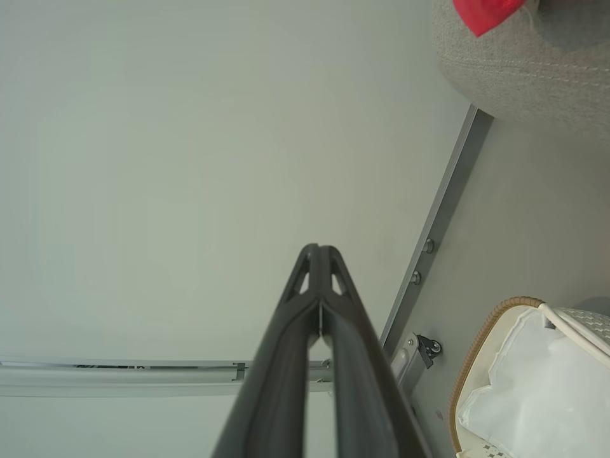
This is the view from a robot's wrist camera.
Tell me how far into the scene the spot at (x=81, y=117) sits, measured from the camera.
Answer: 54.4 centimetres
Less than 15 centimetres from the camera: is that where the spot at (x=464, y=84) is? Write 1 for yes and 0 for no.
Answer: 0
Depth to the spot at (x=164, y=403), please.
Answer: 74.9 centimetres
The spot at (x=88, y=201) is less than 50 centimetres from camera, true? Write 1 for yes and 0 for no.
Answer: 0
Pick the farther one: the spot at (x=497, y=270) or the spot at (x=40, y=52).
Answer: the spot at (x=497, y=270)
